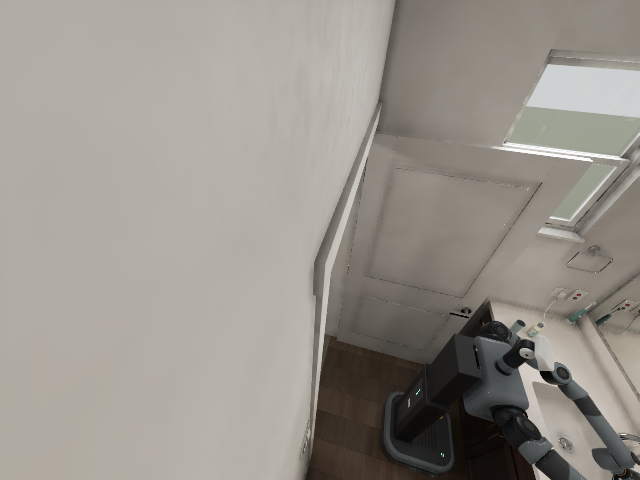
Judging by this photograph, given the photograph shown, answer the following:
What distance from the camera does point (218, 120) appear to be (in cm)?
11.2

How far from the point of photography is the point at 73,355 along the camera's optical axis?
0.234ft

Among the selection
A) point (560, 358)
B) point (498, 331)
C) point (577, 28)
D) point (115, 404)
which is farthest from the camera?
point (560, 358)

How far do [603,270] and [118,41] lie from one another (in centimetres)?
225.6

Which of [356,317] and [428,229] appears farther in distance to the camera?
[356,317]

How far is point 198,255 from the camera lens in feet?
0.384

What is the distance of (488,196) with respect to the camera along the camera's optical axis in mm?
1248

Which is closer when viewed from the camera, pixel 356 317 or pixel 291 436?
pixel 291 436

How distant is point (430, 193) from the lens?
131.5 cm

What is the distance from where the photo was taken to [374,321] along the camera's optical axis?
2155 mm

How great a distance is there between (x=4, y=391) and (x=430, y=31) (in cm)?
142.7

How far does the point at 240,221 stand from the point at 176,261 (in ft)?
0.167

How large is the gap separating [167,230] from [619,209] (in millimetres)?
1961

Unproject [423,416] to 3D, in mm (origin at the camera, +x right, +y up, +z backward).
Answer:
(574, -979, -1409)

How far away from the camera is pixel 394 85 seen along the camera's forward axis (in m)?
1.192

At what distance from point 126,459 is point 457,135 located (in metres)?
1.505

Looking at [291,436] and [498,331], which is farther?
[498,331]

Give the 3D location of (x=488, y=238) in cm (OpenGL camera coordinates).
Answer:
(92.2, 0.8, -139.1)

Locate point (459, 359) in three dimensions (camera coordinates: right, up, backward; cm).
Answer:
(60.2, -51.6, -109.7)

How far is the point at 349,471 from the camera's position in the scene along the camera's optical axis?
1.807 metres

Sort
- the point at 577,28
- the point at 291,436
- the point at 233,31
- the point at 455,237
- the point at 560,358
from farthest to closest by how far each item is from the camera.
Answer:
the point at 560,358
the point at 455,237
the point at 577,28
the point at 291,436
the point at 233,31

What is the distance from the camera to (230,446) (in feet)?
0.689

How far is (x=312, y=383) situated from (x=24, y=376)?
87.7 cm
